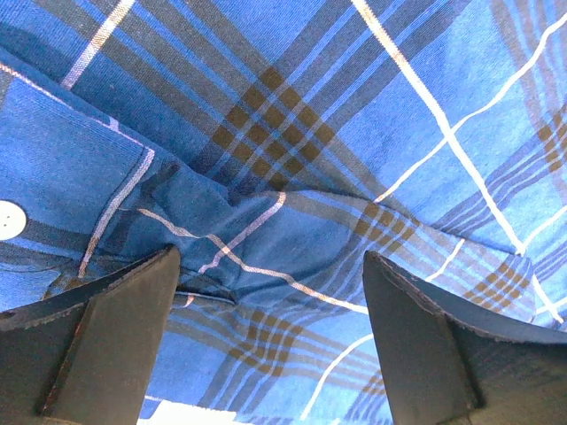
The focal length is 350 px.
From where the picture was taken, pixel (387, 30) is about 0.123 m away.
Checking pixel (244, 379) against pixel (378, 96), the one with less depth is pixel (378, 96).
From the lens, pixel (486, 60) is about 0.141 m away.
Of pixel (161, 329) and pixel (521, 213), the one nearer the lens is pixel (161, 329).
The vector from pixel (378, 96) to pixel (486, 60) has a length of 0.050 m.
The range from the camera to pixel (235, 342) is 0.180 m.
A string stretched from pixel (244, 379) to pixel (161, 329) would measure 0.081 m.
